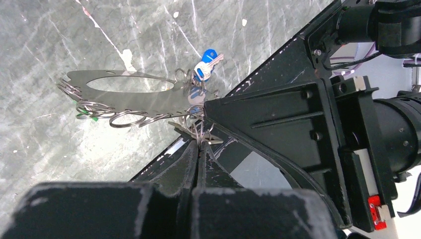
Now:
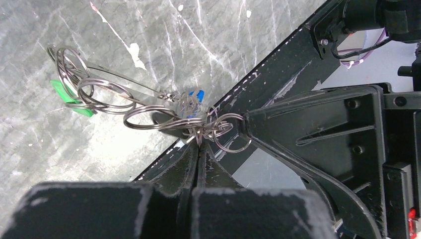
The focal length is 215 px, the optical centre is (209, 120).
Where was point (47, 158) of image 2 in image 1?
[33, 164]
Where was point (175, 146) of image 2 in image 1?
[166, 152]
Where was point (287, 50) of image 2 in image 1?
[281, 59]
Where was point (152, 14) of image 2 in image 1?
[147, 20]
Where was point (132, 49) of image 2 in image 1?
[125, 55]
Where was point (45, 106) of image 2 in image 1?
[32, 112]
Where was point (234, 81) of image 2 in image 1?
[227, 89]
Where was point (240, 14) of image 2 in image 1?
[236, 22]
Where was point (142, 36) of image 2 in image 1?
[136, 42]
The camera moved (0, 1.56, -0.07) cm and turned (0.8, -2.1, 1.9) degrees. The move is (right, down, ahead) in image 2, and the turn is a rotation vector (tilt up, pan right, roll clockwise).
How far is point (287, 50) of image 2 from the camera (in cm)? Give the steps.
Match in image 1: (281, 59)
Lens distortion: small
Without the rotation = (281, 59) rotated by (-0.8, 2.1, -1.9) degrees = (288, 59)
Parallax in y = 59 - 50 = 9 px, too small to triangulate
Depth by eye ≈ 36.7 cm
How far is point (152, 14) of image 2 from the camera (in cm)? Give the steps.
Match in image 1: (147, 20)
Lens distortion: small
Without the rotation = (147, 20) rotated by (-0.8, 2.1, -1.9) degrees = (153, 27)
Parallax in y = 27 - 14 = 13 px
Pixels from centre = 27 - 120 = -93 px
Depth = (focal length · move down - pixels from centre · move ahead) / parallax = (215 · 1.56 - (-93) · (-0.07)) / 13 = (335.4 - 6.51) / 13 = 328.89 / 13 = 25.3 cm
